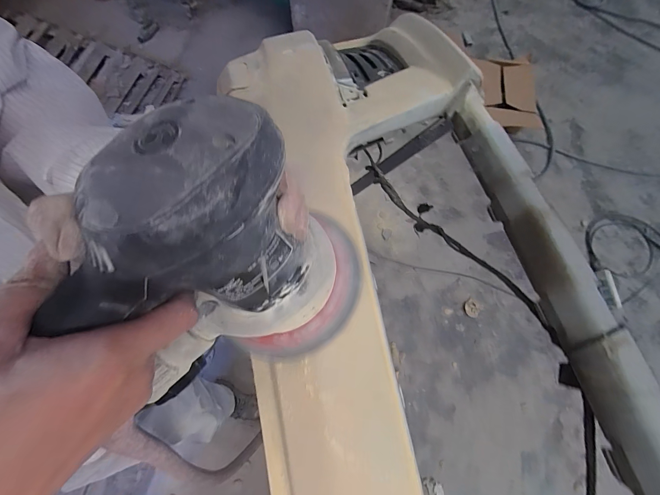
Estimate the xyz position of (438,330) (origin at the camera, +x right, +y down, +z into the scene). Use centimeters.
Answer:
(47.7, 36.6, 129.3)

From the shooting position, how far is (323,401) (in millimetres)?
235

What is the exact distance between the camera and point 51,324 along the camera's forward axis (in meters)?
0.145

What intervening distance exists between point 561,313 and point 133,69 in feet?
7.115

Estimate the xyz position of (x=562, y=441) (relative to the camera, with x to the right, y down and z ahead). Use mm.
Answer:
(922, 769, 1163)

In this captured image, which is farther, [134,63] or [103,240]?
[134,63]

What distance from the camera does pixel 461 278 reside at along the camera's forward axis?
1384 millimetres

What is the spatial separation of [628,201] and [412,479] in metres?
1.928

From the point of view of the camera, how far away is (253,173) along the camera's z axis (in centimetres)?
13.1

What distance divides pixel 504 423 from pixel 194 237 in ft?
4.936

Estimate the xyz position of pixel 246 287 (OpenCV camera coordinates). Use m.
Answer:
(-0.053, 0.026, 0.185)

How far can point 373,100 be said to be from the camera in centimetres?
38.2

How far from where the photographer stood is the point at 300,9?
147.6 cm

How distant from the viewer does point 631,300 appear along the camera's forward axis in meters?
1.320

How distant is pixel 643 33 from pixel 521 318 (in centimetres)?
183.0

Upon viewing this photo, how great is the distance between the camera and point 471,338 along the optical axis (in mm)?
1298

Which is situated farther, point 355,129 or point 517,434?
point 517,434

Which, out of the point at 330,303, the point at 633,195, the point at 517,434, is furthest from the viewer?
the point at 633,195

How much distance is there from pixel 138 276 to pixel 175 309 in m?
0.042

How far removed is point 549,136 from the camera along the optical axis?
153.7 cm

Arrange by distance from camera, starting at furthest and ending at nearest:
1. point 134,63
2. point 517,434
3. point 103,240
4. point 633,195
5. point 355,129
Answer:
point 134,63 > point 633,195 > point 517,434 > point 355,129 > point 103,240

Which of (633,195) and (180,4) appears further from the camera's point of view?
(180,4)

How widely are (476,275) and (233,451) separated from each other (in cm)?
131.2
